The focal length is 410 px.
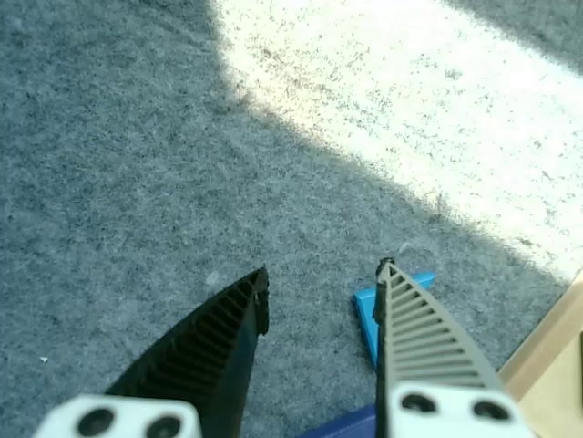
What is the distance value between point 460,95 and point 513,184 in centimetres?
4.5

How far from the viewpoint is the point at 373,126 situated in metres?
0.175

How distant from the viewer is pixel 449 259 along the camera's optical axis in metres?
0.178

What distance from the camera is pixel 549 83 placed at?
7.12 inches

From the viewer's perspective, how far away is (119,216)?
16.8cm

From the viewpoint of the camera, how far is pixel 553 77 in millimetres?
181

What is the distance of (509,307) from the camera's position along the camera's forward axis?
181mm

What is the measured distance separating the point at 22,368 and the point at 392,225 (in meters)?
0.162

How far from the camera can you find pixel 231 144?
171mm

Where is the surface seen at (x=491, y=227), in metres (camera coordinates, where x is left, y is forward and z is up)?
(-0.087, 0.180, -0.004)

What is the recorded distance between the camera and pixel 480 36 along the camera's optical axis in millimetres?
178

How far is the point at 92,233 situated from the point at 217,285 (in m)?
0.054

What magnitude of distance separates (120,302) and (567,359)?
0.194 metres

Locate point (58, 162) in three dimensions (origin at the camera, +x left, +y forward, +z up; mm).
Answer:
(93, 166, 22)
